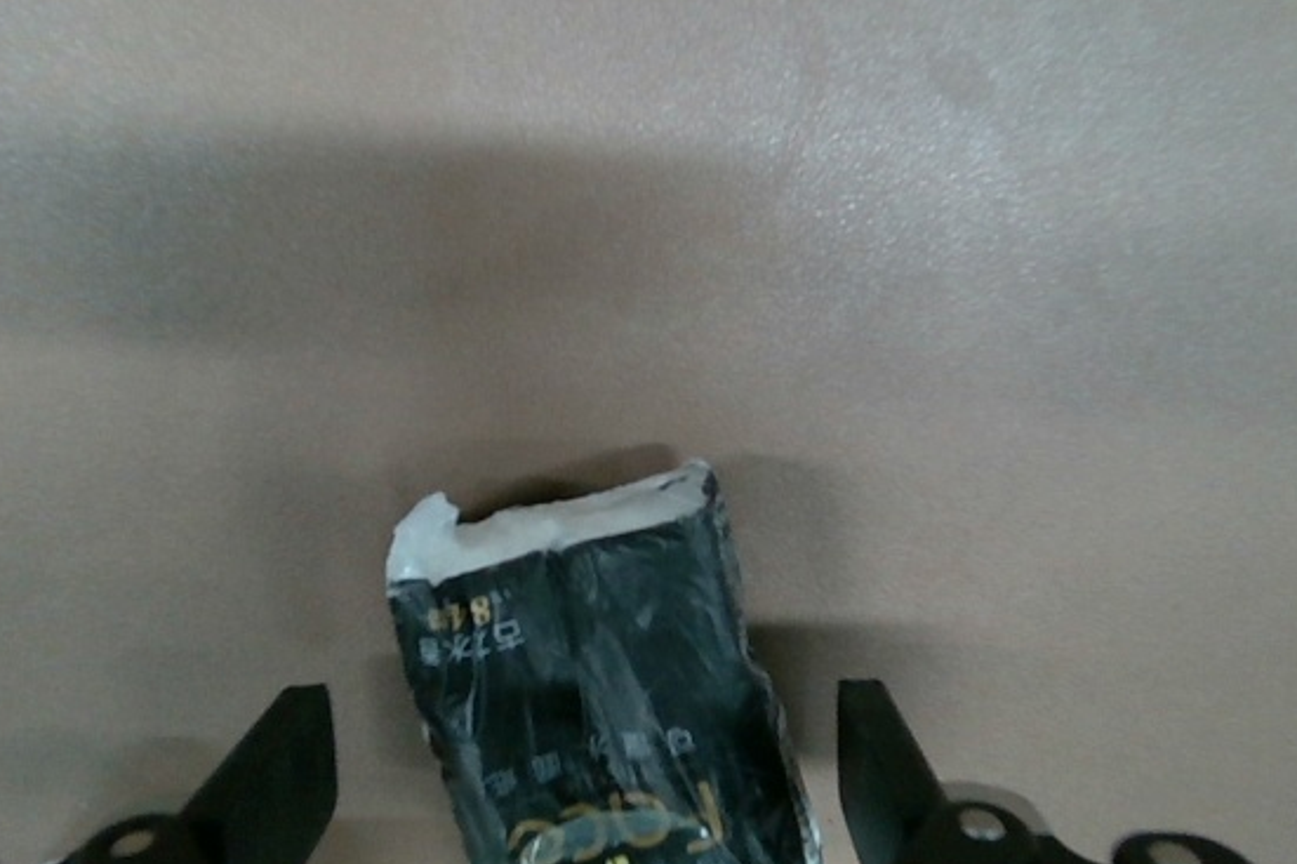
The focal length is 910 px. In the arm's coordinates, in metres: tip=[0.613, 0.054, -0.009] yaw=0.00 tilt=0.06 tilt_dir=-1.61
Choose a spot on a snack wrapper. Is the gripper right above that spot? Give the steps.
Snack wrapper: pixel (594, 735)
Spot straight below the gripper: (586, 704)
Offset right in the image ~ 0.004 m
Offset up in the image ~ 0.015 m, ignoring height (the point only appears below the landing spot because of the viewpoint)
Image right, in the arm's axes = (cos(yaw), sin(yaw)) = (cos(0.00), sin(0.00)) = (1.000, 0.000)
Image up, in the arm's axes = (-sin(yaw), cos(yaw)) = (0.000, 1.000)
Move = offset right * image right + offset up * image up = 0.004 * (1.000, 0.000) + 0.015 * (0.000, 1.000) = (0.004, 0.015) m
New position = tip + move = (0.613, 0.054) + (0.004, 0.015) = (0.617, 0.069) m
Length of the move = sqrt(0.004**2 + 0.015**2) = 0.016 m
Lined up (within 0.02 m)? 0.016 < 0.02, so yes
